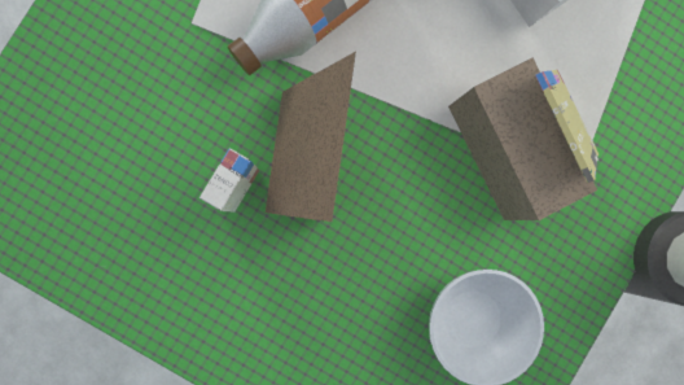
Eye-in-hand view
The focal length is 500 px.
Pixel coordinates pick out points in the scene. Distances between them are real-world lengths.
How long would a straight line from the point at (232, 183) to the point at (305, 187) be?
0.055 m

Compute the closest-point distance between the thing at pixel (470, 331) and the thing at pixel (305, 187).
0.117 m

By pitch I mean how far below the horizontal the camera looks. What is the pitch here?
84 degrees

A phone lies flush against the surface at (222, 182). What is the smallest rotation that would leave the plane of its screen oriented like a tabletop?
0 degrees

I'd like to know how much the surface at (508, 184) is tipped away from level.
90 degrees

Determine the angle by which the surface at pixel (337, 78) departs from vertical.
21 degrees

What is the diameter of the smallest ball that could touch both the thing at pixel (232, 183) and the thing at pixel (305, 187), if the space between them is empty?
0.010 m

